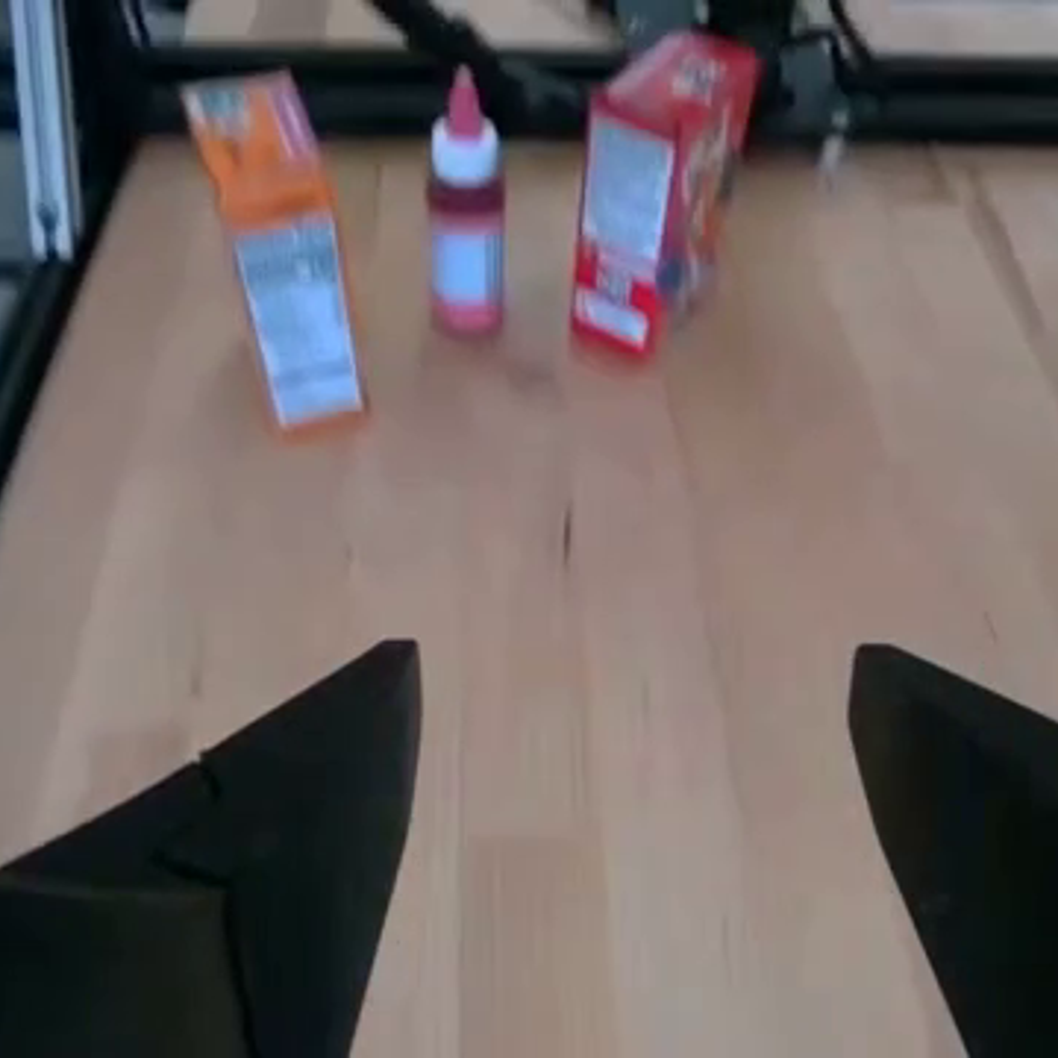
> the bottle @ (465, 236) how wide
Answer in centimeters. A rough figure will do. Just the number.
3
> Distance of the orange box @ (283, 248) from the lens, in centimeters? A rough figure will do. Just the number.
34
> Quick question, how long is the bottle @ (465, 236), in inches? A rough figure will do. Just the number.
5
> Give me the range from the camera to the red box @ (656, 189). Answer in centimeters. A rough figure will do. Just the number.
38
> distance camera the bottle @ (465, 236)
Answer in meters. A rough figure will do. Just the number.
0.42
